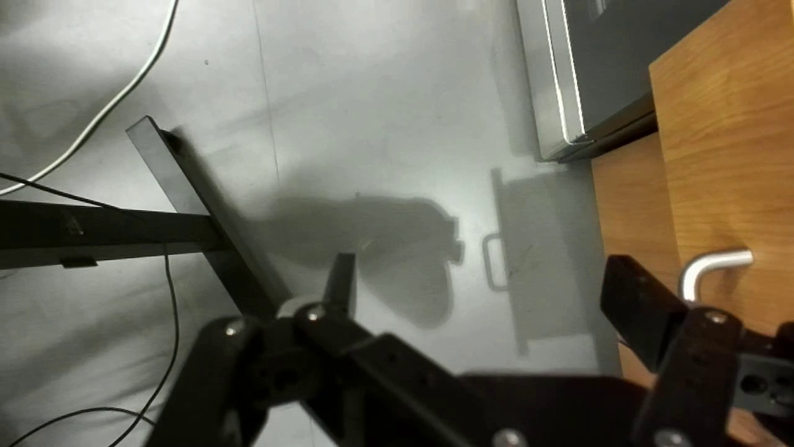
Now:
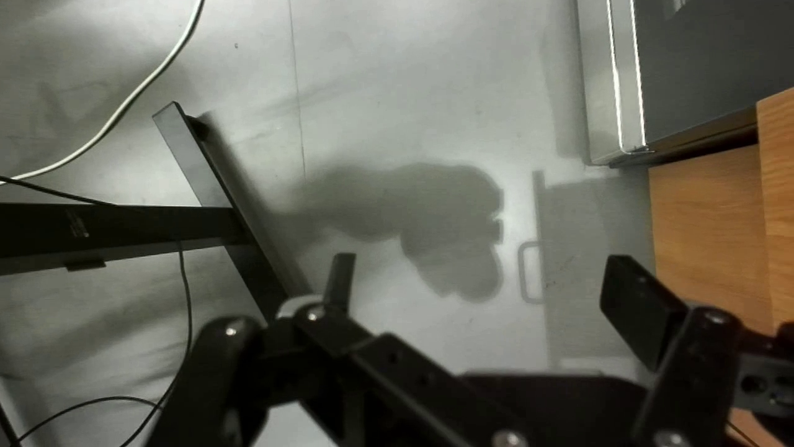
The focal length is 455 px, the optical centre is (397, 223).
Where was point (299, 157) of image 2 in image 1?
[273, 165]
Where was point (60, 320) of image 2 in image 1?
[30, 340]
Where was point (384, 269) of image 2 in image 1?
[359, 268]
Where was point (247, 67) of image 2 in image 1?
[218, 82]
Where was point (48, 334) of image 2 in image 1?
[17, 355]
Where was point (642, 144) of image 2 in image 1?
[582, 133]
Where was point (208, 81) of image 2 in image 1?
[180, 97]
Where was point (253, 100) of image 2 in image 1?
[225, 113]
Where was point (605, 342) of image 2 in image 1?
[565, 323]
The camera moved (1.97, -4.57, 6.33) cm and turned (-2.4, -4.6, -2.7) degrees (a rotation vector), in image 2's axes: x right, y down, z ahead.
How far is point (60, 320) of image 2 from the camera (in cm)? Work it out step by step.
In image 1: (30, 340)
Lens distortion: small
Without the rotation = (30, 340) rotated by (2.4, 4.6, 2.7) degrees = (85, 298)
Parallax in x = 85 - 60 = 25 px
Pixels from centre = 85 - 397 = -312 px
Depth = (focal length · move right - pixels from centre · move ahead) / parallax = (455 · 1.97 - (-312) · 6.33) / 25 = (896.35 - (-1974.96)) / 25 = 2871.31 / 25 = 114.9 cm
